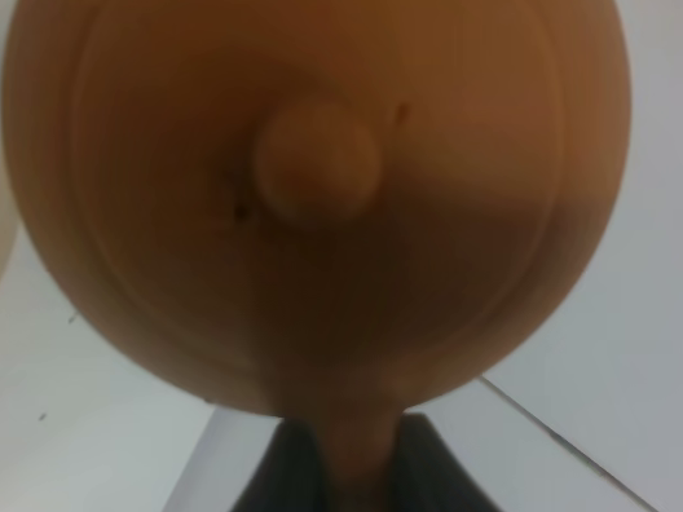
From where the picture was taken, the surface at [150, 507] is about 644 millimeters away.
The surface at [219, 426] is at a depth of 630 millimeters.
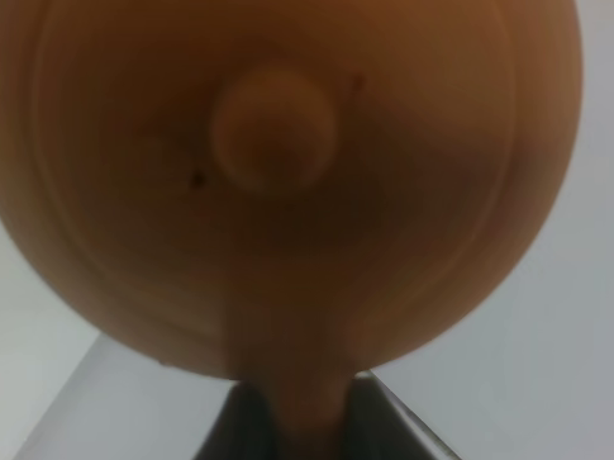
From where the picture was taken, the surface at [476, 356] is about 470 millimeters away.
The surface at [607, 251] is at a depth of 426 millimeters.
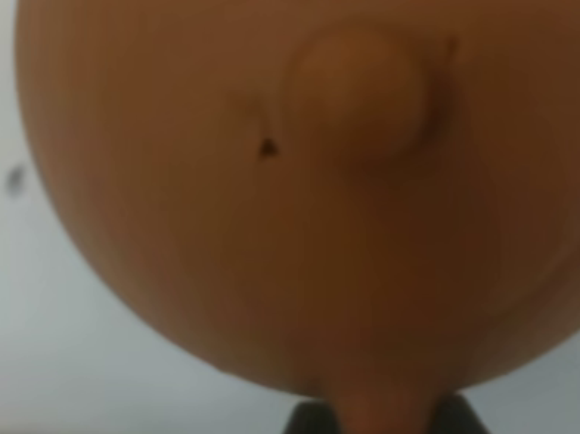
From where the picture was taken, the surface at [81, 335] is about 206 millimeters away.
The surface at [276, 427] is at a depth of 214 millimeters.
